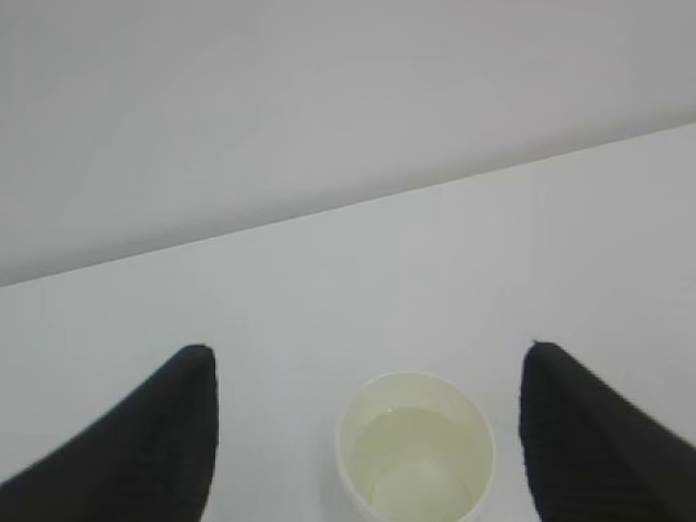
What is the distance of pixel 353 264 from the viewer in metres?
0.491

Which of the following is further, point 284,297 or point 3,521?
point 284,297

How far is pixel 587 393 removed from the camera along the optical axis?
0.318 ft

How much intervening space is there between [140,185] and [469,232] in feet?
0.854

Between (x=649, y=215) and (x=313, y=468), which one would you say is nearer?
(x=313, y=468)

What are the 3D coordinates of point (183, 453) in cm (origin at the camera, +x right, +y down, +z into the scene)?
(-2.6, 3.0, 10.3)

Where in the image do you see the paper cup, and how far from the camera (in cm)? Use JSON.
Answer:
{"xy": [416, 470], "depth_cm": 34.3}

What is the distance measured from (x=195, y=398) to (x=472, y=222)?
427 mm

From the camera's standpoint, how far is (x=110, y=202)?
0.502m

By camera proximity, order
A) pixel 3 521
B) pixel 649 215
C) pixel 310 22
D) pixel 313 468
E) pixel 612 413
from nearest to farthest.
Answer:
pixel 3 521
pixel 612 413
pixel 313 468
pixel 310 22
pixel 649 215

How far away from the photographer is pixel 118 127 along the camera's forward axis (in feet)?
1.486

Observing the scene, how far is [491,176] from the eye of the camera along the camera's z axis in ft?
1.809

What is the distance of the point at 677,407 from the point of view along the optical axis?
37.6 cm

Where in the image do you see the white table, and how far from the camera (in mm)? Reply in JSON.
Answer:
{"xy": [371, 284], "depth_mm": 474}

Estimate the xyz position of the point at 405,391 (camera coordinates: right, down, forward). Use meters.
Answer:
(0.027, 0.063, 0.311)

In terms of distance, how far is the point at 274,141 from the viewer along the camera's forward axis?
0.497 metres

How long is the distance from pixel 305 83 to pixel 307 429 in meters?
0.242

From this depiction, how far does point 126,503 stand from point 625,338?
15.43 inches

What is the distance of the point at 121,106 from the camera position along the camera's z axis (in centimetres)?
44.1
